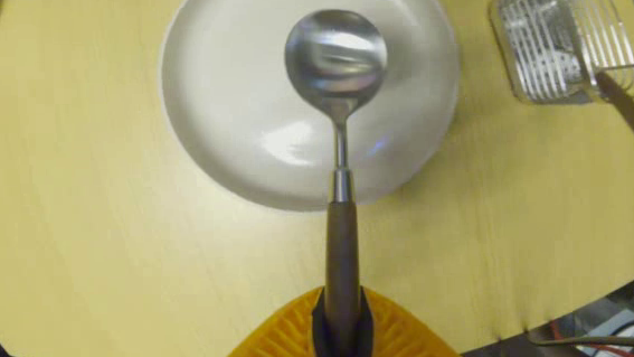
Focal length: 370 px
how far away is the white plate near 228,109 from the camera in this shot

Around 24.6 cm.

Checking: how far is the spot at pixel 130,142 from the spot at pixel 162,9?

Around 12.2 cm.

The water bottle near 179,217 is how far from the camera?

Not in the image.

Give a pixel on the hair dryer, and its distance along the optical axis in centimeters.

Can't see any hair dryer.

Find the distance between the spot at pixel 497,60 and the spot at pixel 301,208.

Around 19.2 cm.

